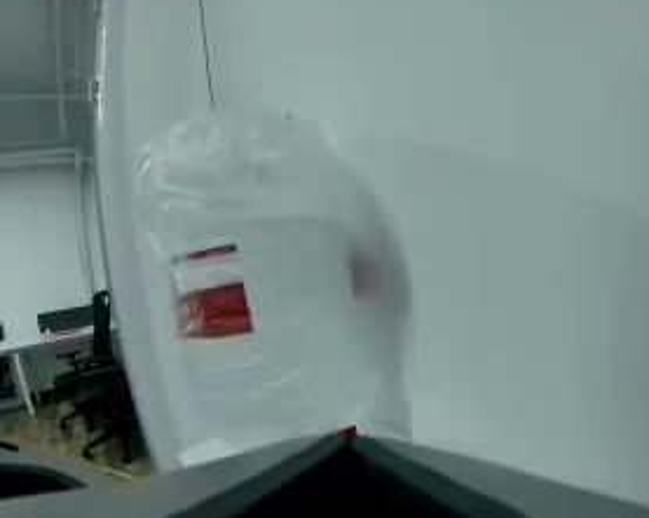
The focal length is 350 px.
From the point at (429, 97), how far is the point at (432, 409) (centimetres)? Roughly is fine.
They're about 39 centimetres apart.
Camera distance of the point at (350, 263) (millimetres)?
522 millimetres.
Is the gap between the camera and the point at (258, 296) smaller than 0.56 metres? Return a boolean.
true
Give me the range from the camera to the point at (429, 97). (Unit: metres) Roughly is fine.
Estimated at 0.37 metres.
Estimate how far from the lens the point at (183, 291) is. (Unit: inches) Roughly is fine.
Around 15 inches.
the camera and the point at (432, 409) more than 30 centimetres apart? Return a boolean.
true
